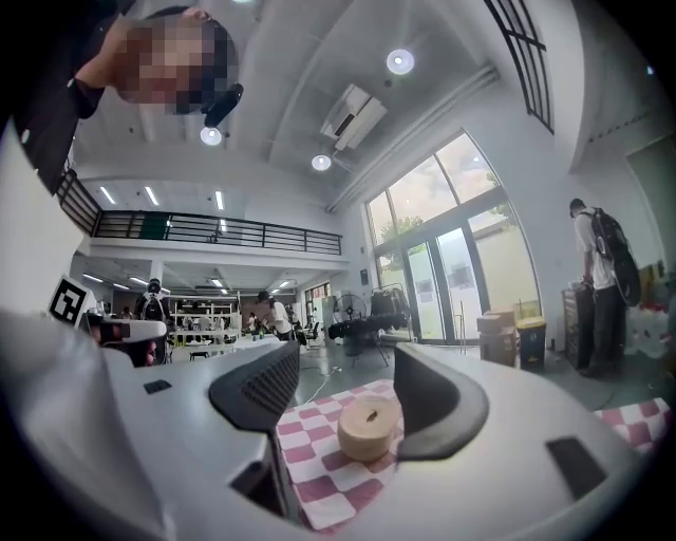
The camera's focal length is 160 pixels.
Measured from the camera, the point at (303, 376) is 2.38m away.
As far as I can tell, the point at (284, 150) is 4.13m from the camera.
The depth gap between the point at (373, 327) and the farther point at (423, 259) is 0.66m.
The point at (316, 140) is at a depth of 3.95m.
